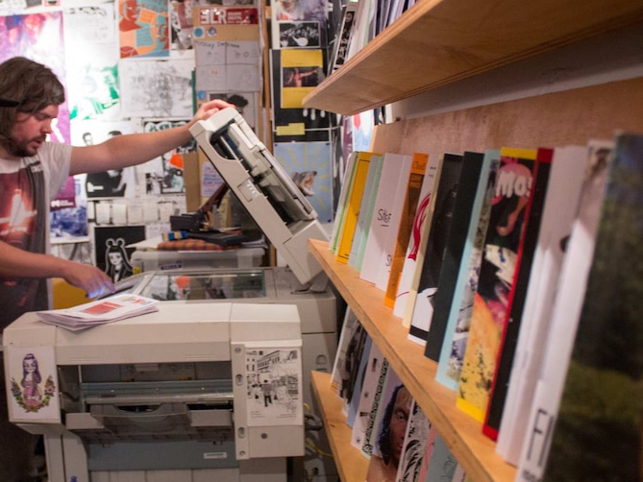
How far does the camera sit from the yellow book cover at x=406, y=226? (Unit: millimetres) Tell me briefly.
Estimated at 885mm.

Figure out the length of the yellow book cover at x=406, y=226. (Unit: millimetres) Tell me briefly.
I make the yellow book cover at x=406, y=226 about 211mm.

